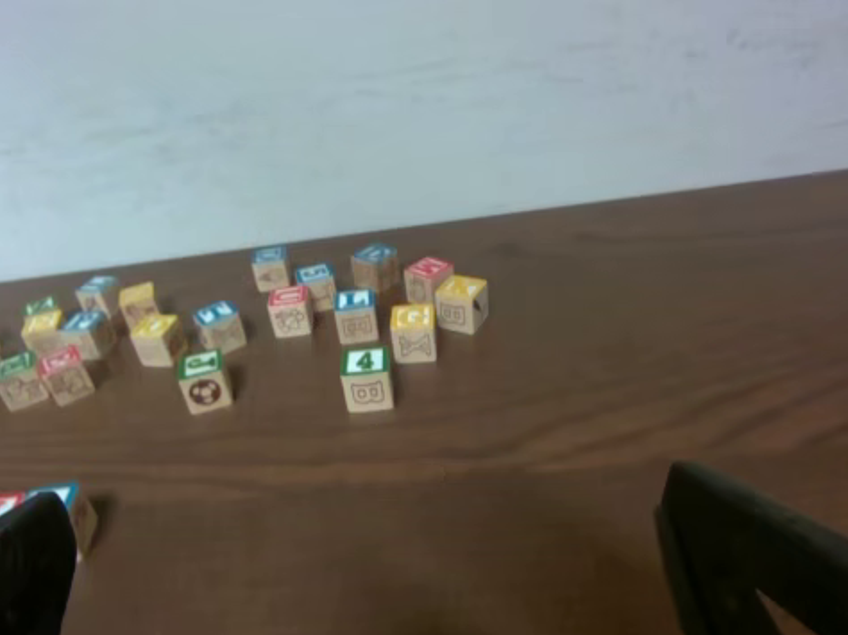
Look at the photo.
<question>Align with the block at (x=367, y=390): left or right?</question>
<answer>right</answer>
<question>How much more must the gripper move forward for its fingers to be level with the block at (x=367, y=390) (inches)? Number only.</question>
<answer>9.7</answer>
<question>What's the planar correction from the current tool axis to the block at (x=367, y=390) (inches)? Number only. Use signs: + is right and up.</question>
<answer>(0.4, -4.9)</answer>
